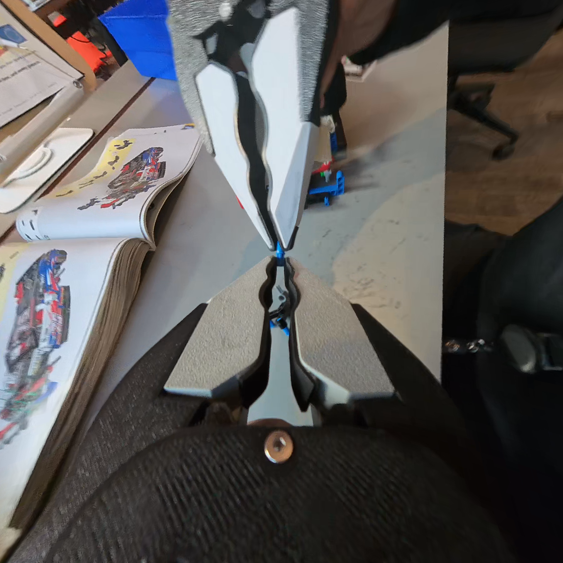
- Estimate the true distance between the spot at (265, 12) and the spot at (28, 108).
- roughly 474 mm
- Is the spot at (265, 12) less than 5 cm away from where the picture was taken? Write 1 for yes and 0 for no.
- 0
